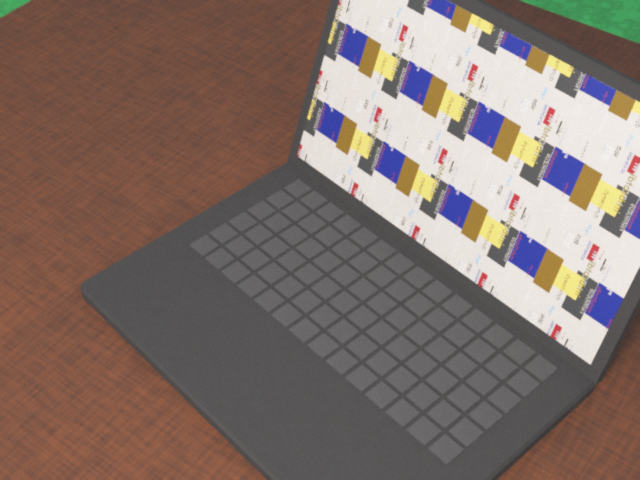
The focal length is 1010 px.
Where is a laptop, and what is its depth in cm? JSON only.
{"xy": [406, 255], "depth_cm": 76.0}
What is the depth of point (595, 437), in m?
0.66
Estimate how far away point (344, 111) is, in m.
0.78
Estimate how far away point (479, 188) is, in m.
0.71
